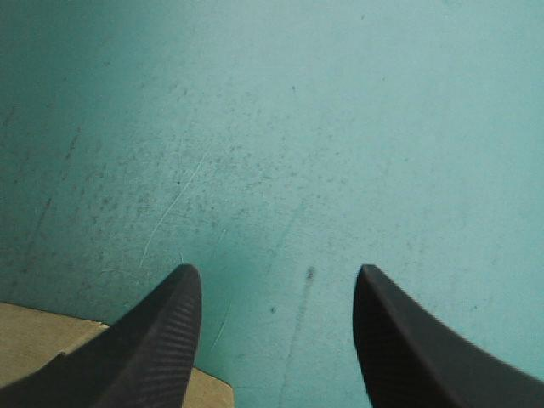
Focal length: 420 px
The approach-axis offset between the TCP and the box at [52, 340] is 123 mm.
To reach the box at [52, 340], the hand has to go left.
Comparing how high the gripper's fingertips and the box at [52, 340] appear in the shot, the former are higher.
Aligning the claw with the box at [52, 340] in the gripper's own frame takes 146 mm to the left and 123 mm down.
